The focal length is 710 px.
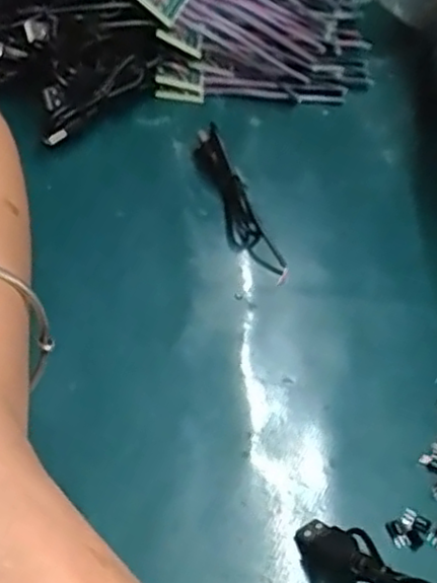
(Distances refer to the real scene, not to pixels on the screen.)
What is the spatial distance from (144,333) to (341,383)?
0.106 meters

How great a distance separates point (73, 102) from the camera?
0.453 metres

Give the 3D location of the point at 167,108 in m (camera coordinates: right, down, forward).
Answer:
(-0.036, -0.124, 0.498)

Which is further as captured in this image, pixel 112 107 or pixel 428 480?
pixel 112 107

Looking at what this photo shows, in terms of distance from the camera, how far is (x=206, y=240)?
0.422 m

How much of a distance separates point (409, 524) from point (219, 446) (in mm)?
91

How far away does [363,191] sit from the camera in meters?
0.473

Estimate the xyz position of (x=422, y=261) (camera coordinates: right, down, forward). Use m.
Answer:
(0.119, -0.017, 0.438)

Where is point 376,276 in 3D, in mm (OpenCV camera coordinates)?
(90, -8, 426)

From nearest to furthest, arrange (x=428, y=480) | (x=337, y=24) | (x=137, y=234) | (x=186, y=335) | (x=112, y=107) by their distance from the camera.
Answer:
1. (x=428, y=480)
2. (x=186, y=335)
3. (x=137, y=234)
4. (x=112, y=107)
5. (x=337, y=24)

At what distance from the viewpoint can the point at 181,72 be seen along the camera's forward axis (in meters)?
0.504

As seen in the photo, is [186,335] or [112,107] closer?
[186,335]

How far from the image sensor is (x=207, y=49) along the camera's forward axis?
1.659 ft

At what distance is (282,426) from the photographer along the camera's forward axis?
34.7 centimetres

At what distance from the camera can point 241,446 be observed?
33.6 cm

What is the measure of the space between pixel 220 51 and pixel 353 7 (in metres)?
0.142

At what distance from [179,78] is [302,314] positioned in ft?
0.671

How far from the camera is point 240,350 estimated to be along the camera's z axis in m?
0.373

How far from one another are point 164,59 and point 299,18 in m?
0.123

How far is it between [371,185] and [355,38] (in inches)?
6.15

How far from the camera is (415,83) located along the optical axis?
52.5 cm

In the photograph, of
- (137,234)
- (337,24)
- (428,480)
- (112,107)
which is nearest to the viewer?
(428,480)

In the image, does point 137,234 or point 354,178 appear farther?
point 354,178
